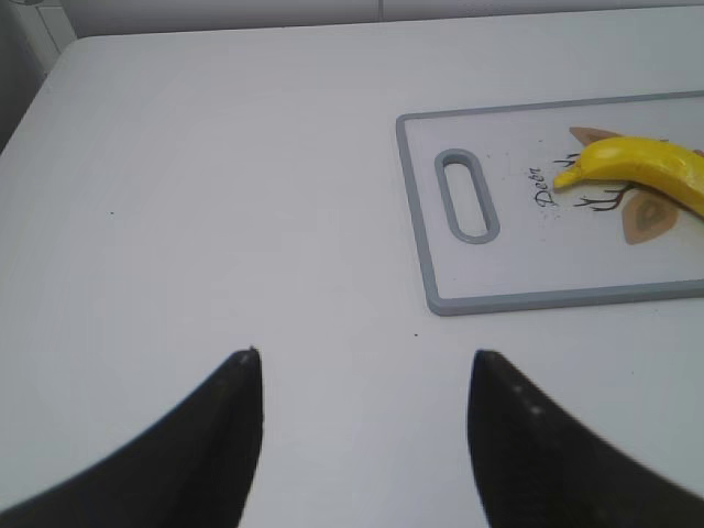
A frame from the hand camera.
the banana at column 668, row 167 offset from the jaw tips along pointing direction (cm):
32.2
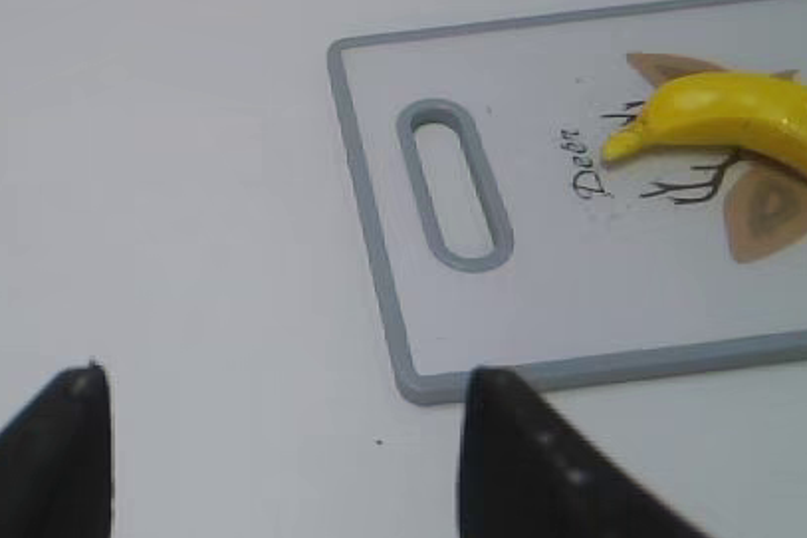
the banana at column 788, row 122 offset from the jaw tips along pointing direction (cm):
33.2
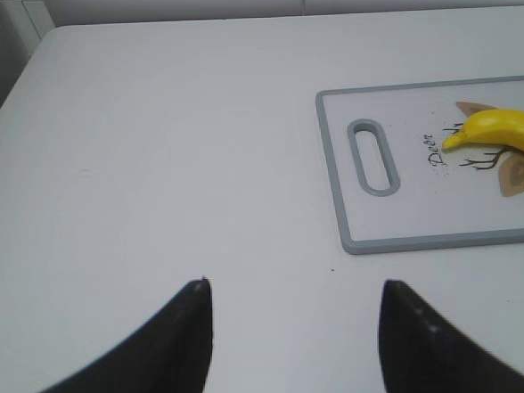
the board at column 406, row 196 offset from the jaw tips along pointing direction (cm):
29.6
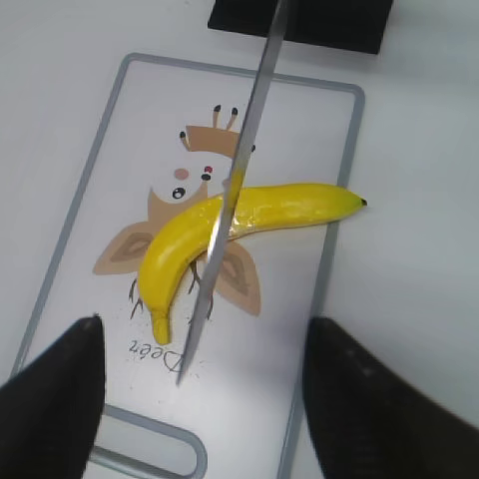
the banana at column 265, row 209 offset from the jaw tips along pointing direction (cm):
25.1
